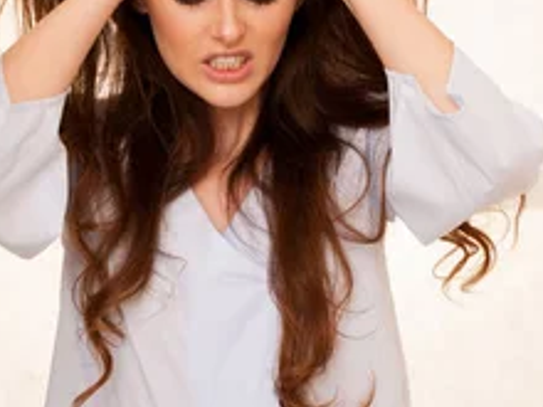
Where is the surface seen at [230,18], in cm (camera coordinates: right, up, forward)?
(-5, 21, 170)

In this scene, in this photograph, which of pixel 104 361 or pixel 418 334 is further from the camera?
pixel 418 334

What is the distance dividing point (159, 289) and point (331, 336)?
241mm

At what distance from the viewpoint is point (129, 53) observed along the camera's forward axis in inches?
79.1

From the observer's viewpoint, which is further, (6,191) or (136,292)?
(136,292)

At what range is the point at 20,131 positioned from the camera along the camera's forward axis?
153cm

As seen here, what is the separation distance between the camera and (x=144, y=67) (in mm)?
2004

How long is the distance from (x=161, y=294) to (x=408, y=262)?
2.28 m

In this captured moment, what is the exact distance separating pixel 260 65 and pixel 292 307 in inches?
13.0

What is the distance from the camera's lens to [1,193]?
5.25 feet

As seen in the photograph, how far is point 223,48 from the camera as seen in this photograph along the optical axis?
174cm

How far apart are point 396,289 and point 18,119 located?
273cm

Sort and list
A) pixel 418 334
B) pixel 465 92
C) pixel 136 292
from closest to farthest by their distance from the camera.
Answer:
pixel 465 92, pixel 136 292, pixel 418 334

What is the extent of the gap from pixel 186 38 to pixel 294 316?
40 cm

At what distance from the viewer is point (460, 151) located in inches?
64.3

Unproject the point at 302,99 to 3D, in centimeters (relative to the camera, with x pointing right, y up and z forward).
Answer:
(4, 14, 198)

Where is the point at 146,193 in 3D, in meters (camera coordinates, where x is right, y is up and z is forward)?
(-0.17, 0.01, 1.97)

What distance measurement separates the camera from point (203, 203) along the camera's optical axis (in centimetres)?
201

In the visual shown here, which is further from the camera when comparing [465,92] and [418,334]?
[418,334]

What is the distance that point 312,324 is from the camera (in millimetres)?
1895

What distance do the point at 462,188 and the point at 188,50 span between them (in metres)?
0.36

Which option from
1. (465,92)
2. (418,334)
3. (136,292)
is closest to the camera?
(465,92)

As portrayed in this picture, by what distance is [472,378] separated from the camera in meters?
4.13
